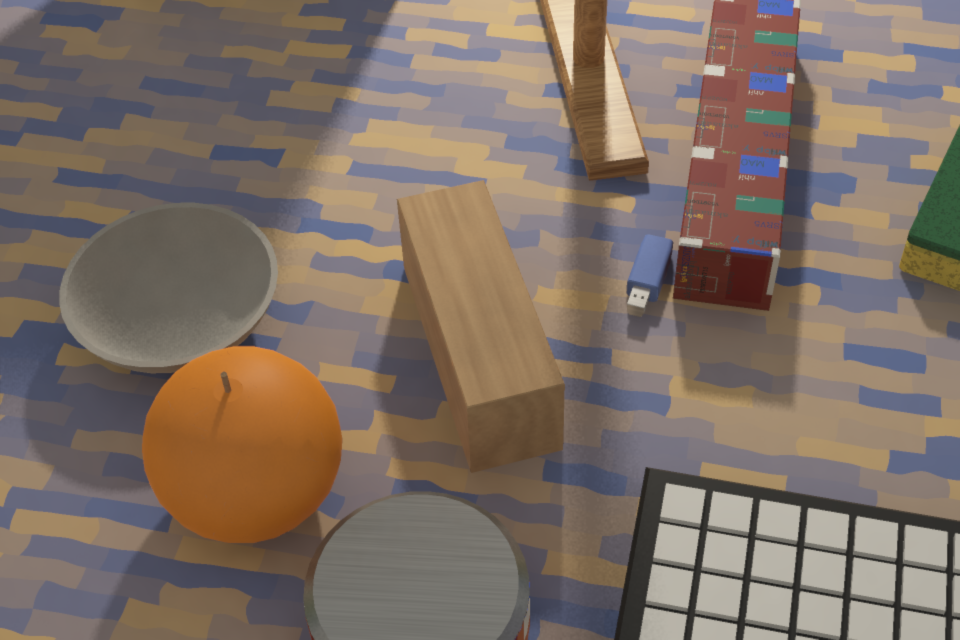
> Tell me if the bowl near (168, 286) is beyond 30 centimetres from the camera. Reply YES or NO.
YES.
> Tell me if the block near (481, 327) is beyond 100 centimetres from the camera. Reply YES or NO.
NO.
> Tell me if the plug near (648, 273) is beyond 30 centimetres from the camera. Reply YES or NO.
YES.
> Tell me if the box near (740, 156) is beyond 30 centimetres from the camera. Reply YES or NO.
YES.
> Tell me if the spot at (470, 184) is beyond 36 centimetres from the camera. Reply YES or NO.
YES.
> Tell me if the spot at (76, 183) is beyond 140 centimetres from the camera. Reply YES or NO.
NO.
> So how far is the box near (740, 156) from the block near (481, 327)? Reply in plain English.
My estimate is 16.2 centimetres.
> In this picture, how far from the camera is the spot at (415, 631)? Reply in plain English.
Depth: 51.9 centimetres.
